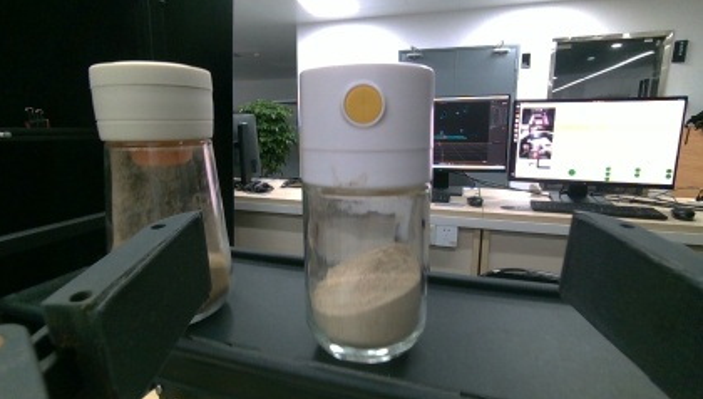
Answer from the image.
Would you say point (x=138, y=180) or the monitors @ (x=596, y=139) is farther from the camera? monitors @ (x=596, y=139)
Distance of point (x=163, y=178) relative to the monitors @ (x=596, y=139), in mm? 1736
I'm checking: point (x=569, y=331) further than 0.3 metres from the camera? no
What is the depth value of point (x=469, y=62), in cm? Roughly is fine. 322
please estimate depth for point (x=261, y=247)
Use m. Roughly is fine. 1.79
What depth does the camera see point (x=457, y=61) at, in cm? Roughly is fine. 325
